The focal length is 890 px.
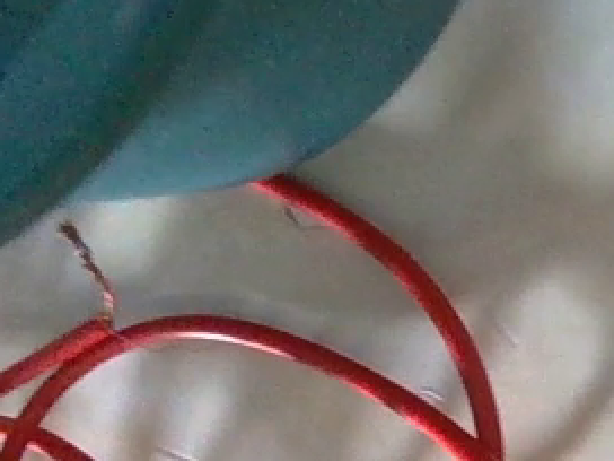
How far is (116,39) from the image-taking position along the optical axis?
50 millimetres

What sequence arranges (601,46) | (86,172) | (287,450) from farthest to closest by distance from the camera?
1. (287,450)
2. (601,46)
3. (86,172)

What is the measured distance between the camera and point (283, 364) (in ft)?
0.40

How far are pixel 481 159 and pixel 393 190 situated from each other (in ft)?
0.04

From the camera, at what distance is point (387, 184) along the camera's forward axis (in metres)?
0.11

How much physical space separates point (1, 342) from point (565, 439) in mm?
89

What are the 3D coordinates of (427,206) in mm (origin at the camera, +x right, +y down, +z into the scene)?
(15, -3, 112)

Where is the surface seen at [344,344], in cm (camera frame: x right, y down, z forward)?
(0.5, 1.5, 11.8)

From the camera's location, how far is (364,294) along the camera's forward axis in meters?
0.12

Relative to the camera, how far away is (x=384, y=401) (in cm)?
11.0

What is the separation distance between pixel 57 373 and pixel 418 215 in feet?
0.19

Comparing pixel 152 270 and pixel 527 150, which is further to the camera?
pixel 152 270

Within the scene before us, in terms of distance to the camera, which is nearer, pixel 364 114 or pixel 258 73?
pixel 258 73

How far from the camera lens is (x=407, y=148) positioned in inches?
4.45

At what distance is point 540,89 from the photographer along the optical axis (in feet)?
0.34

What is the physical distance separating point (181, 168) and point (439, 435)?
4.8cm

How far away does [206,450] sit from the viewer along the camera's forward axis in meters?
0.13

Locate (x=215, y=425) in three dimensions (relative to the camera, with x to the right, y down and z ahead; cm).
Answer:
(-1.3, 2.8, 12.8)

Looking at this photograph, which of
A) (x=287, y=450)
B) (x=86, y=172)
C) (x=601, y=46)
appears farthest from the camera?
(x=287, y=450)

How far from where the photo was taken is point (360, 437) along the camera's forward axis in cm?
11.7

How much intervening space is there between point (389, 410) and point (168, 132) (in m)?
0.06

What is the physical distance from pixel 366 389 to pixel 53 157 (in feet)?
0.22

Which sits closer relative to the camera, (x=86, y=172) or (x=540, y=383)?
(x=86, y=172)
